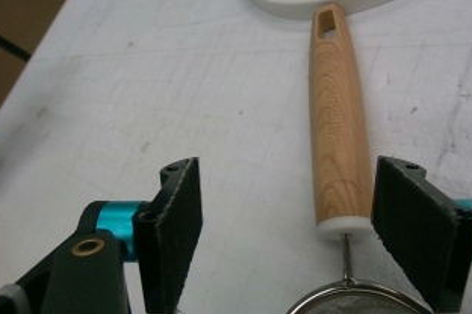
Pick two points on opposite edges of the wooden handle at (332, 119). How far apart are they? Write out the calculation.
True size ≈ 2.2 cm
Edge pixels: (310, 121), (365, 118)
Apparent size = √((365 − 310)² + (121 − 118)²) = 55 px
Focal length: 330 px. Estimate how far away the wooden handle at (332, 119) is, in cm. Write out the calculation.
Distance from the camera = focal length × true size / apparent size = 330 × 2.2 / 55 = 13.2 cm
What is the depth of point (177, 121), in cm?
22.5
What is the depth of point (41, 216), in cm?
28.3
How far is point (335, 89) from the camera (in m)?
0.139
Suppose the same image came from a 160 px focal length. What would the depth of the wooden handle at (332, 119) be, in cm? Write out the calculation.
Distance from the camera = focal length × true size / apparent size = 160 × 2.2 / 55 = 6.4 cm
